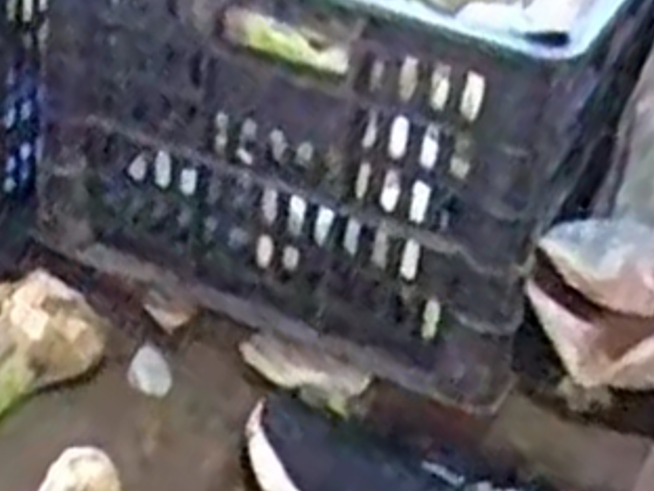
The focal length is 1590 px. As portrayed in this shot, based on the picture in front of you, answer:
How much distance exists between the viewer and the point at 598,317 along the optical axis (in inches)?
34.67

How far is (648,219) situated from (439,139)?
0.523 ft

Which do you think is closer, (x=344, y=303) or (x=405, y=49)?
(x=405, y=49)

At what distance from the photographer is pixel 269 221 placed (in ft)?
2.955

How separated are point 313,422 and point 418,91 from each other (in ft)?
0.660

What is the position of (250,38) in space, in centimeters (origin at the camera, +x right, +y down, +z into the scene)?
(-4.0, -10.9, 83.7)

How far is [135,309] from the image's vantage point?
3.157ft

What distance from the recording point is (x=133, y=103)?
35.27 inches

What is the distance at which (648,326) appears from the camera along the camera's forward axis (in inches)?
34.33

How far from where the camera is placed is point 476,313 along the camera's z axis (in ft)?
2.896

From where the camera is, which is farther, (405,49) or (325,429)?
(325,429)

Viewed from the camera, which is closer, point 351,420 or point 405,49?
point 405,49

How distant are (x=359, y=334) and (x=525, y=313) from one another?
98 millimetres

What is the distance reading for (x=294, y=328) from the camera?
935mm

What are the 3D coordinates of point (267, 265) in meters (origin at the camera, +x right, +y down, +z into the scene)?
(-0.035, 0.012, 0.919)

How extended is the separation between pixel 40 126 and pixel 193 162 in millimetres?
95

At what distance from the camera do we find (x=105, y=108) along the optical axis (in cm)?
90.4

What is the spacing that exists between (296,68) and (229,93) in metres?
0.048

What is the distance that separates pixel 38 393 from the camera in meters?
0.923

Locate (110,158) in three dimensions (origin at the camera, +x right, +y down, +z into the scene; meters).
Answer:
(-0.127, -0.051, 0.921)

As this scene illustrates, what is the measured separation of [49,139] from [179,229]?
9.4 cm
